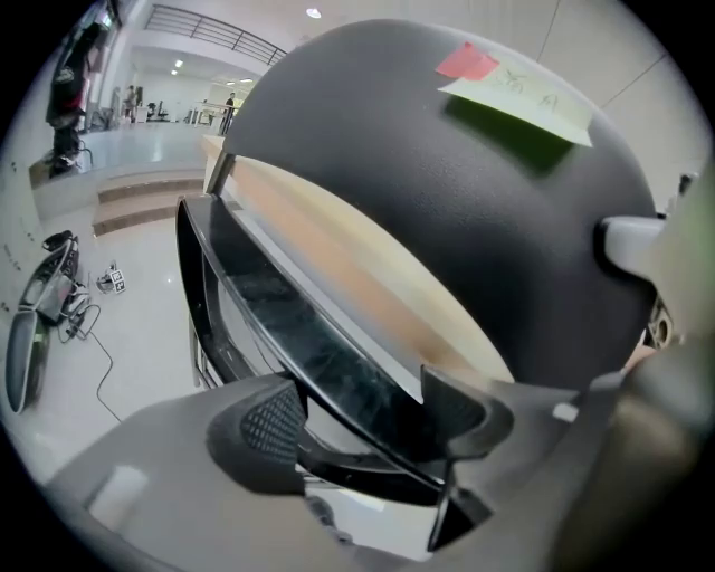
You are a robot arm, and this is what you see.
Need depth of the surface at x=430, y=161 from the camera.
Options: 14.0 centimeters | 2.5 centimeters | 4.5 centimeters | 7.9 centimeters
7.9 centimeters
